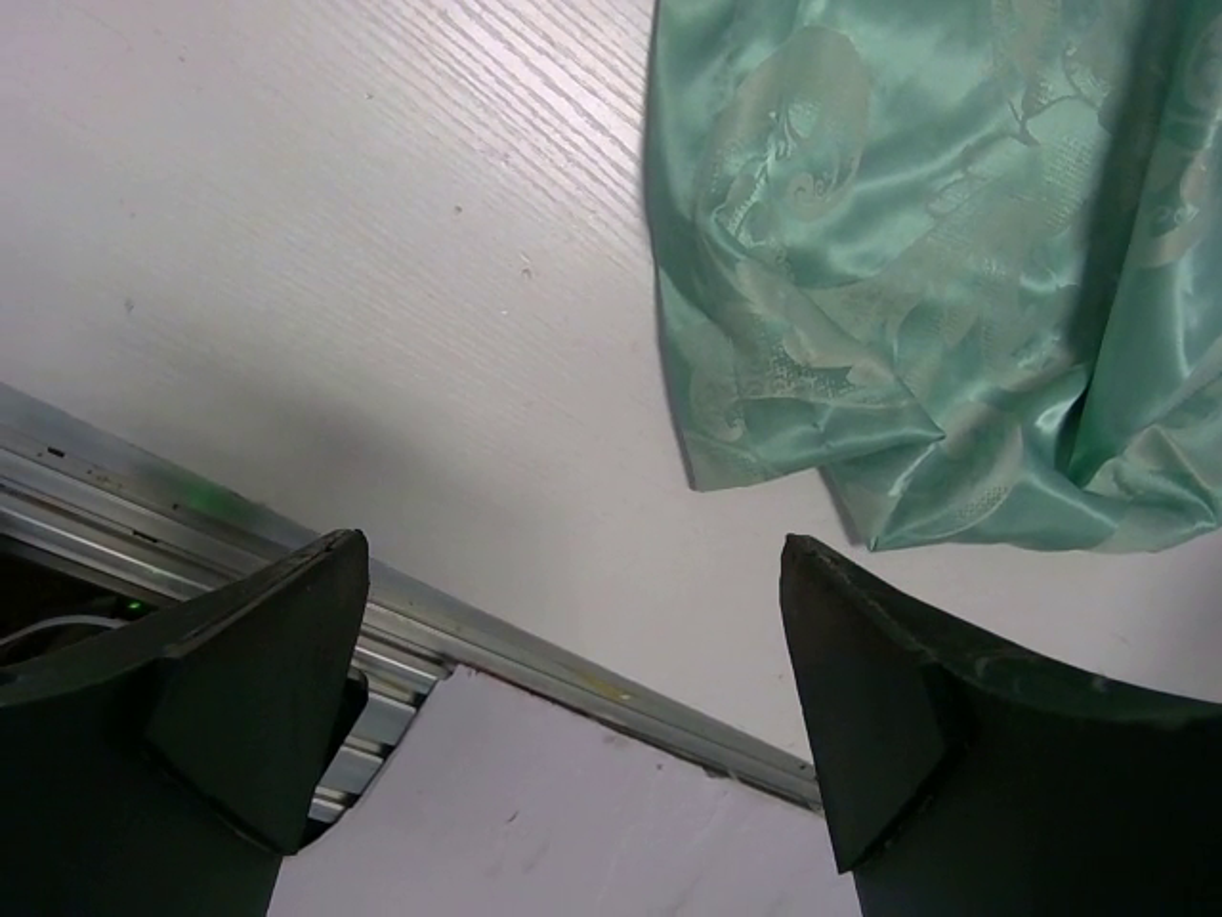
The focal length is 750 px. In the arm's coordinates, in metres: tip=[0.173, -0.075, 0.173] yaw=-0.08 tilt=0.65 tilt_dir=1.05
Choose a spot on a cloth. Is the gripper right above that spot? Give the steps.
Cloth: at (936, 224)
Where the gripper would land: (458, 391)
Gap right in the picture ≈ 0.210 m
Gap up in the picture ≈ 0.064 m
Picture right, in the arm's axes = (cos(yaw), sin(yaw)) = (cos(-0.08), sin(-0.08)) = (0.997, -0.080)
Picture up, in the arm's axes = (-sin(yaw), cos(yaw)) = (0.080, 0.997)
Move = gap right · picture right + gap up · picture up = 0.210 · (0.997, -0.080) + 0.064 · (0.080, 0.997) = (0.214, 0.047) m
New position = tip + move = (0.173, -0.075) + (0.214, 0.047) = (0.387, -0.028) m
Length of the move = √(0.214² + 0.047²) = 0.219 m
Lined up (within 0.02 m)? 0.219 ≥ 0.02, so no
